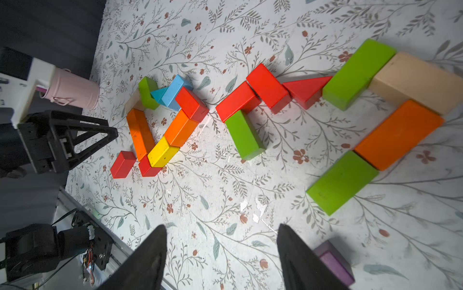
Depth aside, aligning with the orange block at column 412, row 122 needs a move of 0.166 meters right and 0.038 meters up.
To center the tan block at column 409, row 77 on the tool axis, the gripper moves 0.168 meters right and 0.071 meters up.
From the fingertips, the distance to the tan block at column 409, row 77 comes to 0.206 meters.
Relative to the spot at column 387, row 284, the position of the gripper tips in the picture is higher.
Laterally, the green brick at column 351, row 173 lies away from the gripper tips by 0.125 meters right.
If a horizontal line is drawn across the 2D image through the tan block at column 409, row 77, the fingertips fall below it.
